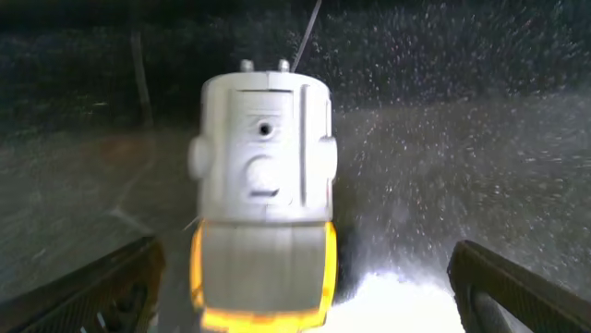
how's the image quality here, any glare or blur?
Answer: The image is a bit soft, and there's a bright white glare patch on the dark surface near the bottom.
The spot at (348, 302) or the spot at (334, 153): which one is nearer the camera?
Answer: I'd say the spot at (334, 153).
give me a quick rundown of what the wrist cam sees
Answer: A silver-grey plastic object with yellow edging sits on a dark, shiny surface. It has two small nubs at the top, a small dark round spot and a raised round feature on its face. Dark gripper fingers show at the lower left and lower right edges.
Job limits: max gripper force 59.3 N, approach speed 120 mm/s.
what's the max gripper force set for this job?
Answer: The max gripper force is 59.3 N.
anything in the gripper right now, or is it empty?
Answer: The gripper is empty, with its two dark fingers apart and nothing between the visible tips.
